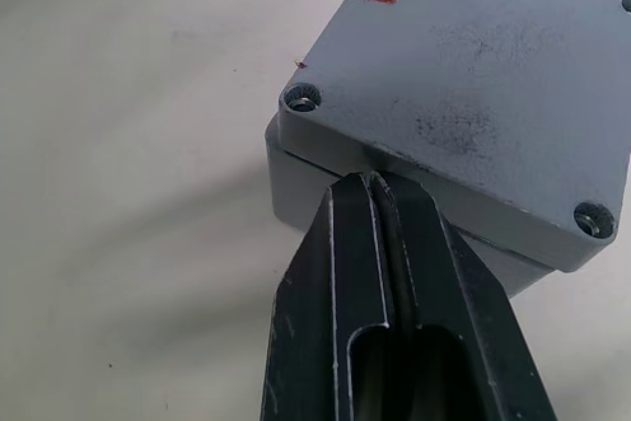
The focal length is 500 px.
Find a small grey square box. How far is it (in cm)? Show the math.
Position in the image: (476, 70)
Edge pixels: (328, 24), (630, 149)
Size in pixels = √((630 - 328)² + (149 - 24)²) = 327 px
Real size ≈ 6.6 cm
Distance = focal length · real size / size in pixels = 500 · 6.6 / 327 = 10.1 cm
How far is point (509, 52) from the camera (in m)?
0.107
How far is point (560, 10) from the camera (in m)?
0.115
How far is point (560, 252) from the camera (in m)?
0.092
